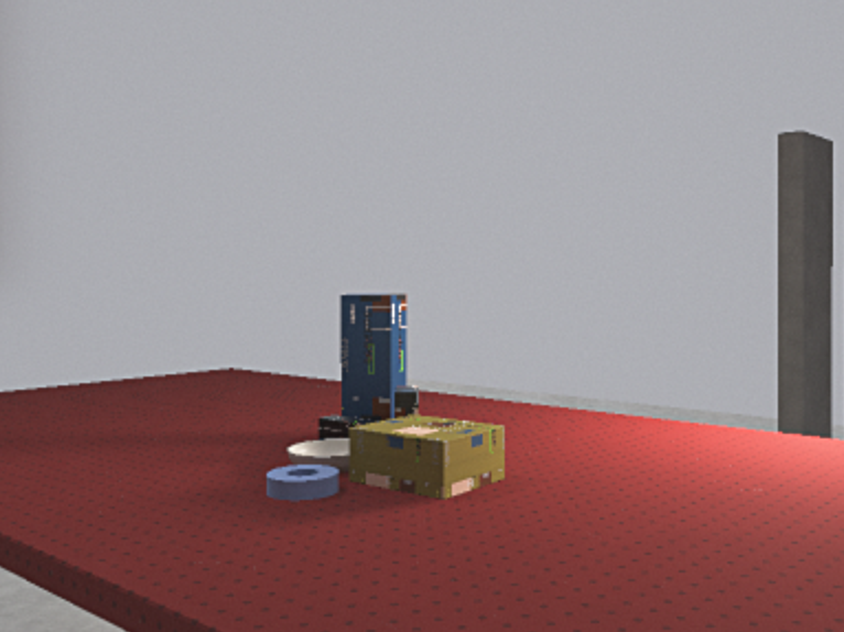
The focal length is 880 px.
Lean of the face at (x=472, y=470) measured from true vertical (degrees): 0
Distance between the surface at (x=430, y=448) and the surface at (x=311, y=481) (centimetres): 12.0
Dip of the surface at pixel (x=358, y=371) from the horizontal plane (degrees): 90
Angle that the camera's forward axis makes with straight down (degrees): 87
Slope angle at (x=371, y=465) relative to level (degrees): 90
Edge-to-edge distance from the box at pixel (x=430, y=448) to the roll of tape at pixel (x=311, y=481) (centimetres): 2.1
